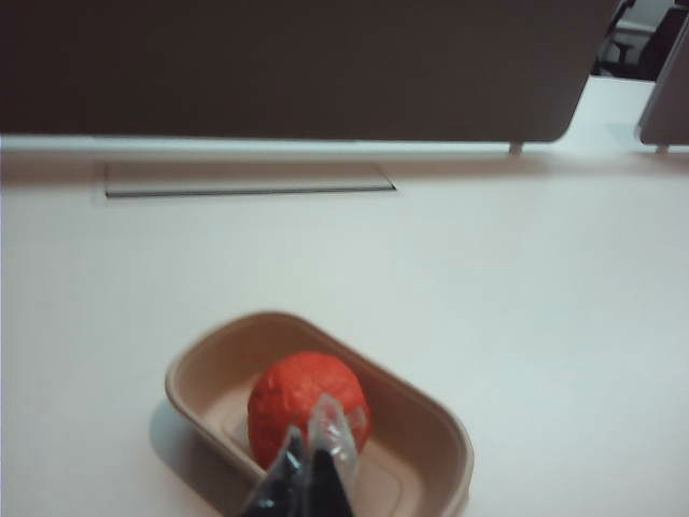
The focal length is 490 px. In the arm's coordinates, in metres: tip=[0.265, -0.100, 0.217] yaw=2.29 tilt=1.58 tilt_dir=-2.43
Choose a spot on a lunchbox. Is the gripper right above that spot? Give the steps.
Lunchbox: pixel (417, 455)
Where the gripper would land: below the image
Offset right in the image ≈ 0.069 m
Offset up in the image ≈ 0.151 m
Image right, in the arm's axes = (cos(yaw), sin(yaw)) = (cos(2.29), sin(2.29)) = (-0.659, 0.752)
Image up, in the arm's axes = (-sin(yaw), cos(yaw)) = (-0.752, -0.659)
Move = offset right × image right + offset up × image up = 0.069 × (-0.659, 0.752) + 0.151 × (-0.752, -0.659) = (-0.159, -0.048) m
Target = tip + move = (0.265, -0.100) + (-0.159, -0.048) = (0.106, -0.148) m
Length of the move = √((-0.159)² + (-0.048)²) = 0.166 m
Lined up (within 0.02 m)? 0.166 ≥ 0.02, so no
